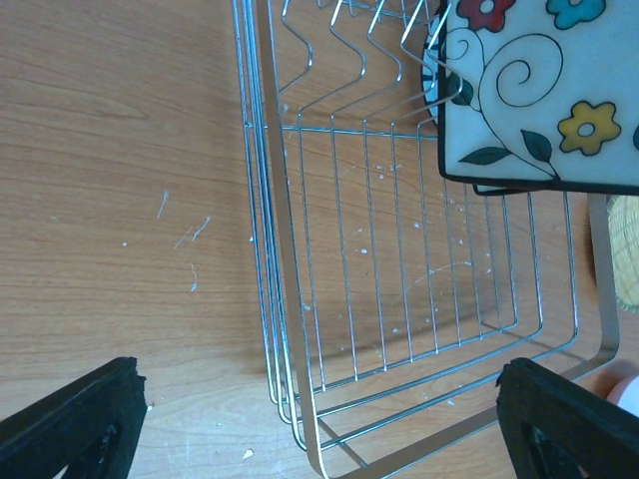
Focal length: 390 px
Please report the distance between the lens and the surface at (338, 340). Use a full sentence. In camera coordinates, the surface at (338, 340) has a depth of 32.6 centimetres.
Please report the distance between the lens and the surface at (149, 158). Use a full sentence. In camera coordinates, the surface at (149, 158) has a depth of 26.0 centimetres.
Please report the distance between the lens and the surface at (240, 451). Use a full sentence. In camera coordinates, the surface at (240, 451) has a depth of 27.9 centimetres.
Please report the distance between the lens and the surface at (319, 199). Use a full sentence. In camera coordinates, the surface at (319, 199) has a depth of 32.4 centimetres.
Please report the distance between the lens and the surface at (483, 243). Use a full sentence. In camera coordinates, the surface at (483, 243) has a depth of 42.4 centimetres.
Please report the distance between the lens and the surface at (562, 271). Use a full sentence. In camera coordinates, the surface at (562, 271) has a depth of 49.9 centimetres.
